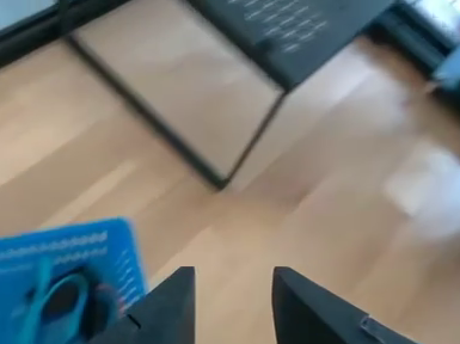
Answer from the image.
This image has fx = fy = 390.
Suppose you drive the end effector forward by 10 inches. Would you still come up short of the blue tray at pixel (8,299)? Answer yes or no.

No.

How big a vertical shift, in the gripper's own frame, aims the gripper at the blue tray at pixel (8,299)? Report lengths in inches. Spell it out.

Down four inches.

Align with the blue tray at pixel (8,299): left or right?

Left.

